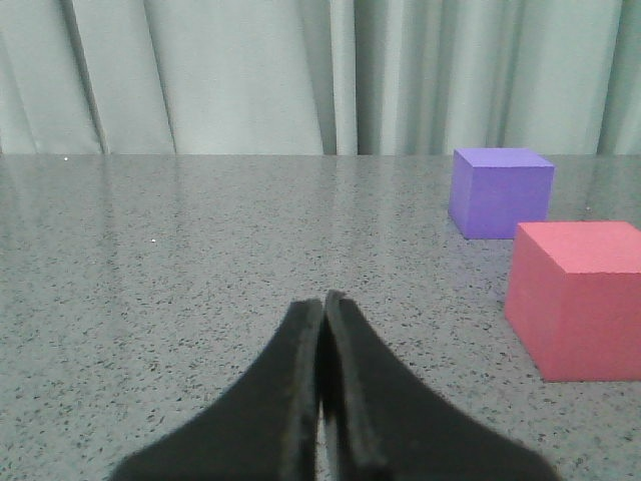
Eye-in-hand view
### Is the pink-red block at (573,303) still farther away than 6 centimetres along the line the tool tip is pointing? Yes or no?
yes

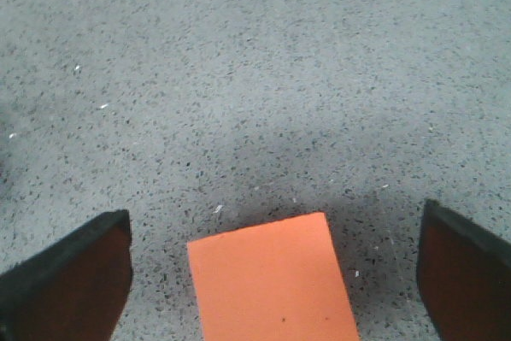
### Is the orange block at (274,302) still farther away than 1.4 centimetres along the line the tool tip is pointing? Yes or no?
yes

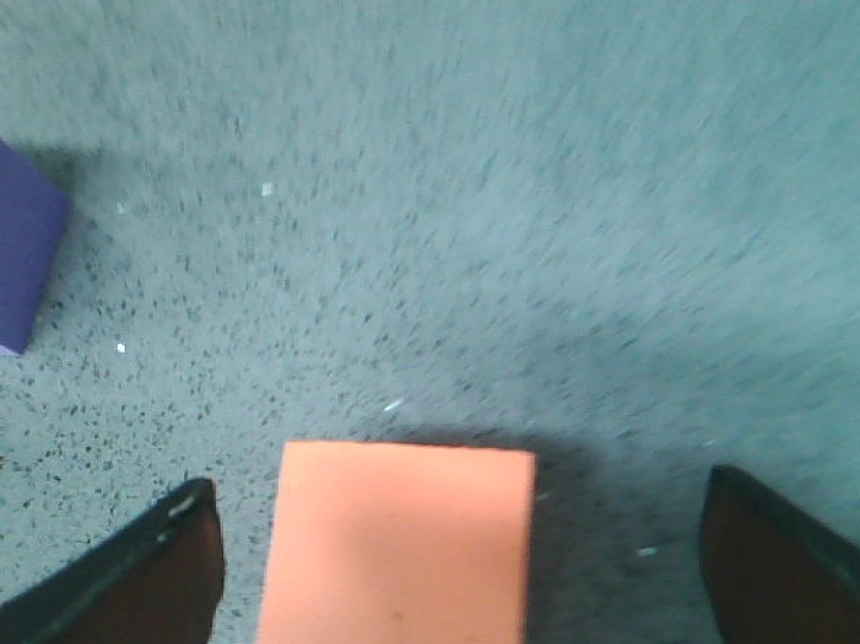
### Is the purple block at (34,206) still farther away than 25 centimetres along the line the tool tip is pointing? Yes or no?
no

